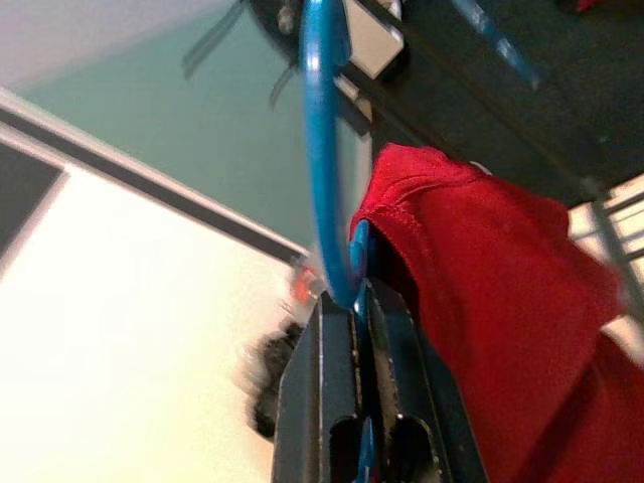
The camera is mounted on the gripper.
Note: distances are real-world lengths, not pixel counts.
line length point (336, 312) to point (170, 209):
115.9 centimeters
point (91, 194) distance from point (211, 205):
33.0 centimeters
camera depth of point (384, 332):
7.7 centimeters
